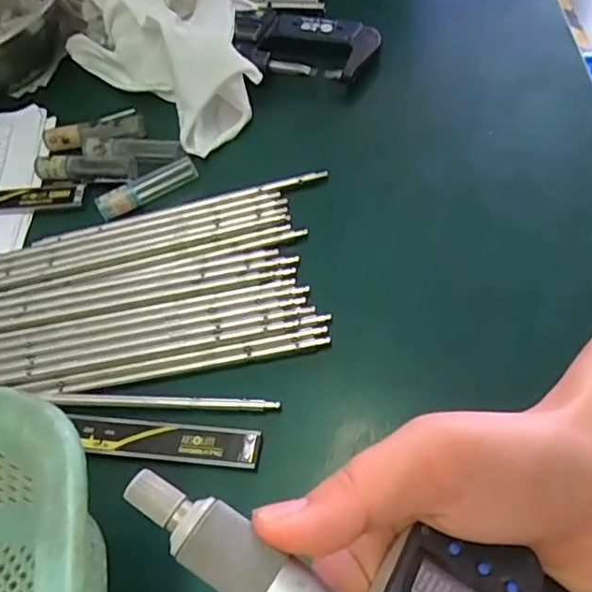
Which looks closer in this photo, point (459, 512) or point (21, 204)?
point (459, 512)

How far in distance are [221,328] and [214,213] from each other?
0.074m

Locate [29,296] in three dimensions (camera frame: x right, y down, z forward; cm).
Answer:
(-13.1, 0.1, 31.3)

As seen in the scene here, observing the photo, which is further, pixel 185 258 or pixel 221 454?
pixel 185 258

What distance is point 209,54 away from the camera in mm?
332

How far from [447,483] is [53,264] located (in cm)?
24.6

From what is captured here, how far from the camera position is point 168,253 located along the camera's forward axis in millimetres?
318

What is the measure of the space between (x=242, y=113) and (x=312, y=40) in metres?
0.067

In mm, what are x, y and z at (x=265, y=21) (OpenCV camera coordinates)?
(-18, -168, 385)

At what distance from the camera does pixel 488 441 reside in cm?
15.6

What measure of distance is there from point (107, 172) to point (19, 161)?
55 mm

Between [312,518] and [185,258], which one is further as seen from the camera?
[185,258]

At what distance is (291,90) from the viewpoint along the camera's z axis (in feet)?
1.247

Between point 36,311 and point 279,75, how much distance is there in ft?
0.637

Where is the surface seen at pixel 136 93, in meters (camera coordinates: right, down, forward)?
(-0.096, -0.122, 0.386)

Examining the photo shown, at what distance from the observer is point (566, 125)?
0.364 metres

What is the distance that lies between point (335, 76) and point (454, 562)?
28.6cm

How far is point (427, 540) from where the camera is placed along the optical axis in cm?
16.2

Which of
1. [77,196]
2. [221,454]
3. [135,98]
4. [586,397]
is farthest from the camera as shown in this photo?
[135,98]

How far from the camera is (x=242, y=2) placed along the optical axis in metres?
0.408

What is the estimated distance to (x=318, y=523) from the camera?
0.151m

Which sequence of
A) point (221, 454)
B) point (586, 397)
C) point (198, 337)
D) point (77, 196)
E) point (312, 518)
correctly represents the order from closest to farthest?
point (312, 518) < point (586, 397) < point (221, 454) < point (198, 337) < point (77, 196)

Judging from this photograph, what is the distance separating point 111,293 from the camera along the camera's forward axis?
307 millimetres
